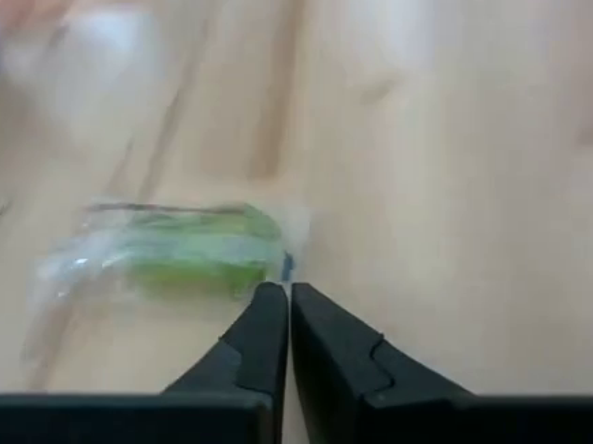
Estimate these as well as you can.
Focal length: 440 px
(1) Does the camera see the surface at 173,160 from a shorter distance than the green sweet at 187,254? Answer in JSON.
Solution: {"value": false}
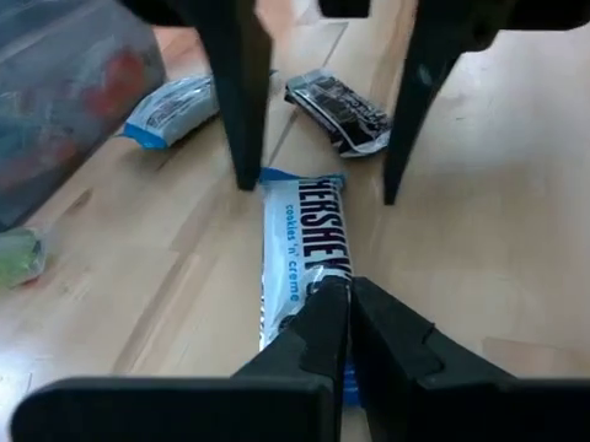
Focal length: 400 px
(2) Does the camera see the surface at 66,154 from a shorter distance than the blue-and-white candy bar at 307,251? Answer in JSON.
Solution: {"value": false}
